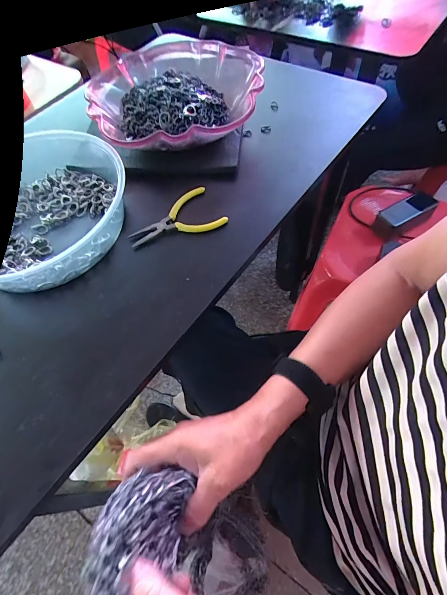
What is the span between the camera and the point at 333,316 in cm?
31.3

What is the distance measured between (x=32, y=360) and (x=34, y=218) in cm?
20.3

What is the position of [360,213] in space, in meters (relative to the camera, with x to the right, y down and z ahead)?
(0.333, -0.205, 0.757)

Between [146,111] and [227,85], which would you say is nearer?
[146,111]

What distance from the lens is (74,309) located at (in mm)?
351

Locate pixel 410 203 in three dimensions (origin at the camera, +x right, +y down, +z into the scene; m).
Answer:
(0.415, -0.208, 0.691)

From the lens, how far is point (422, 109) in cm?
77.5

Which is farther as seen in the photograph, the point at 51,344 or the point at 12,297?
the point at 12,297

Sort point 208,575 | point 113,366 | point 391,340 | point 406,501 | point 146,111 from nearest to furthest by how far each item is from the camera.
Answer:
point 406,501 < point 391,340 < point 113,366 < point 146,111 < point 208,575

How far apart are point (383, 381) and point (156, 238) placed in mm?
291

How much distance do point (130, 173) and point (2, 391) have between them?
1.015 ft

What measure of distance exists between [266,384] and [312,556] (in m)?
0.21

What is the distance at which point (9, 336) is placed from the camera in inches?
13.59

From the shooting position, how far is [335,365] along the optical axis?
0.30 meters

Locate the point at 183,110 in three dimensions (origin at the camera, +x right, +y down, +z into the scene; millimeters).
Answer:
(-54, -251, 416)

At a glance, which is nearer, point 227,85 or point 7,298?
point 7,298

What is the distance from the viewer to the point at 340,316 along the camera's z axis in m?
0.31

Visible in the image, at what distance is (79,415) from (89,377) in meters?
0.04

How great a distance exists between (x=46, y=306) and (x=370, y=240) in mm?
673

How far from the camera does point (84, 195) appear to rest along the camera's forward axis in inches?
16.77

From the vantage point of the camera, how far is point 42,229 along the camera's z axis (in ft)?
1.34

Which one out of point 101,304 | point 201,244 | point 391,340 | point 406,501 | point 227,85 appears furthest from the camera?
point 227,85

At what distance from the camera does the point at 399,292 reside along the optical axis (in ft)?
0.98
